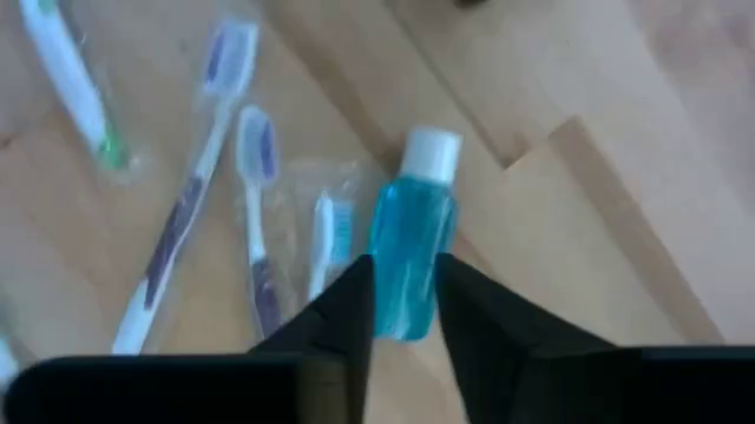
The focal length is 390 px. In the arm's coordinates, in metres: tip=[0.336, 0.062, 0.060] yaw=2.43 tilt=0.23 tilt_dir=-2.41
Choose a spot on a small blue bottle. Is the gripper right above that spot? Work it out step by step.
Small blue bottle: pixel (415, 211)
Where the gripper would land: (400, 243)
Gap right in the picture ≈ 0.006 m
Gap up in the picture ≈ 0.013 m
Picture right, in the arm's axes = (cos(yaw), sin(yaw)) = (cos(2.43), sin(2.43)) = (-0.757, 0.653)
Picture up, in the arm's axes = (-sin(yaw), cos(yaw)) = (-0.653, -0.757)
Move = gap right · picture right + gap up · picture up = 0.006 · (-0.757, 0.653) + 0.013 · (-0.653, -0.757) = (-0.013, -0.006) m
Goal = tip + move = (0.336, 0.062) + (-0.013, -0.006) = (0.323, 0.056) m
Length of the move = √((-0.013)² + (-0.006)²) = 0.014 m
Lined up (within 0.02 m)? 0.014 < 0.02, so yes
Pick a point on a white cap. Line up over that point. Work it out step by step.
White cap: pixel (433, 145)
Where the gripper would land: (400, 243)
Gap right in the picture ≈ 0.013 m
Gap up in the picture ≈ 0.038 m
Picture right, in the arm's axes = (cos(yaw), sin(yaw)) = (cos(2.43), sin(2.43)) = (-0.757, 0.653)
Picture up, in the arm's axes = (-sin(yaw), cos(yaw)) = (-0.653, -0.757)
Move = gap right · picture right + gap up · picture up = 0.013 · (-0.757, 0.653) + 0.038 · (-0.653, -0.757) = (-0.035, -0.020) m
Goal = tip + move = (0.336, 0.062) + (-0.035, -0.020) = (0.301, 0.042) m
Length of the move = √((-0.035)² + (-0.020)²) = 0.040 m
Already lined up (within 0.02 m)? 0.040 ≥ 0.02, so no
